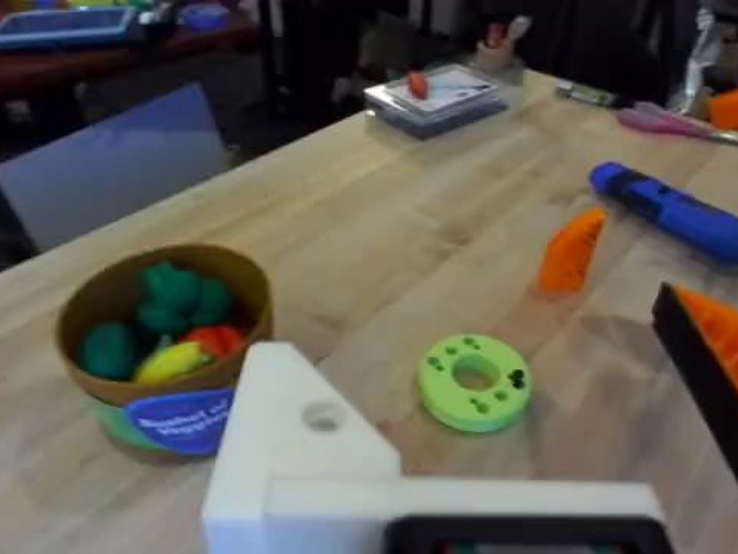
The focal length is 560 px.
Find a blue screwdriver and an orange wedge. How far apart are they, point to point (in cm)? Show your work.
Blue screwdriver: pixel (677, 214), depth: about 60.7 cm
Orange wedge: pixel (571, 251), depth: about 51.7 cm
Difference in the image plane: about 15.0 cm
Depth difference = 60.7 - 51.7 = 9.0 cm
Total distance = sqrt(difference in the image plane^2 + depth difference^2) = sqrt(15.0^2 + 9.0^2) = 17.5 cm
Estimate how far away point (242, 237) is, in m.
0.603
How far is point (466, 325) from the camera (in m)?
0.508
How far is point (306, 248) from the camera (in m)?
0.591
